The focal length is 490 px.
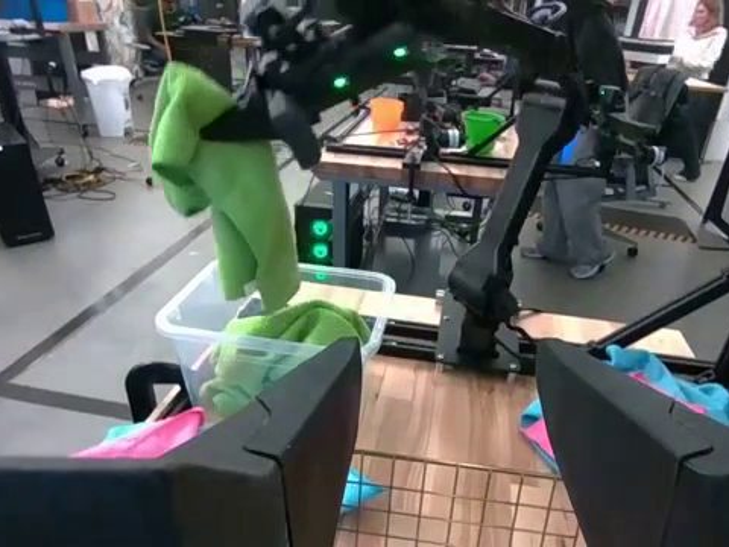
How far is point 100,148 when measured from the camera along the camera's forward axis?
4.866 metres

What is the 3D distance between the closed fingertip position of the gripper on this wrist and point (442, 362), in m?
0.636

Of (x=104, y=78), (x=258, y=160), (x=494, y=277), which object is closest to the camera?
(x=258, y=160)

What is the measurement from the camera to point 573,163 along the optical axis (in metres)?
1.749

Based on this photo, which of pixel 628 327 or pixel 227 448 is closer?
pixel 227 448

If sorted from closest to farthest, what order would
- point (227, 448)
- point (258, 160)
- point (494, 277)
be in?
1. point (227, 448)
2. point (258, 160)
3. point (494, 277)

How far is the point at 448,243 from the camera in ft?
9.575

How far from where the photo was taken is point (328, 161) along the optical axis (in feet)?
5.686

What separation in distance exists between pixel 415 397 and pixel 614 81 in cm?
48.8

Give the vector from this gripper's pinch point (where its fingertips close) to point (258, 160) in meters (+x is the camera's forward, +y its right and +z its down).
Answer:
(0.367, -0.118, -0.126)

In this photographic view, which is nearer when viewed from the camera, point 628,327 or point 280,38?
point 280,38

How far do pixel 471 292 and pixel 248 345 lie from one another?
1.002 feet

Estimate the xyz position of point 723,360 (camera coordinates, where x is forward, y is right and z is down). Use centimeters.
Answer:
(64.2, 50.6, 12.3)

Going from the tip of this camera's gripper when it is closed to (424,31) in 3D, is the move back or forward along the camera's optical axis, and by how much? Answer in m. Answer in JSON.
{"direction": "forward", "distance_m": 0.327}

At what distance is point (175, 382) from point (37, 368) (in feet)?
5.902

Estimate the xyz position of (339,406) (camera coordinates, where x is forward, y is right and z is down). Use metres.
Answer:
(0.081, -0.004, 0.022)

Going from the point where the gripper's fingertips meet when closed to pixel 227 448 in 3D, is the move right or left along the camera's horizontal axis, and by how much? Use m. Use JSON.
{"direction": "left", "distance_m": 0.037}

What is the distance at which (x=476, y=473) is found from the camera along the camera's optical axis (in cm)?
56.4

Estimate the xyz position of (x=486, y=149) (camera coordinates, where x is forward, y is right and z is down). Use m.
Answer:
(1.811, 0.461, -0.463)

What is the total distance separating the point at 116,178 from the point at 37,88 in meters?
1.665

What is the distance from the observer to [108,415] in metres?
1.866

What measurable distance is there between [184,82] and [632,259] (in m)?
3.267

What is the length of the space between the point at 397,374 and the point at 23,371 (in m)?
1.973

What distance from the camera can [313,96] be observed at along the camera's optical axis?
43.7 centimetres

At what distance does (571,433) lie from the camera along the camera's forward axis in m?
0.085

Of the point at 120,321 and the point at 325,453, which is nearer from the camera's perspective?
the point at 325,453

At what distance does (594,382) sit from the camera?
78 mm
